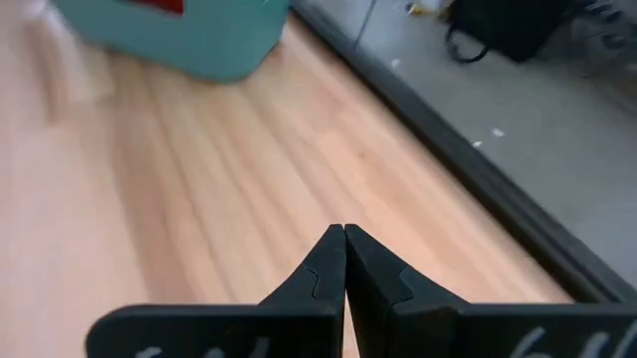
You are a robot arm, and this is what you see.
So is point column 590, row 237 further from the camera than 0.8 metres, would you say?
Yes.
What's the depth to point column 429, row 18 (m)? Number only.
2.3
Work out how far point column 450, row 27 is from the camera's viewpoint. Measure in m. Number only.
2.1
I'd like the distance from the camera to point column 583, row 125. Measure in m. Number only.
1.8
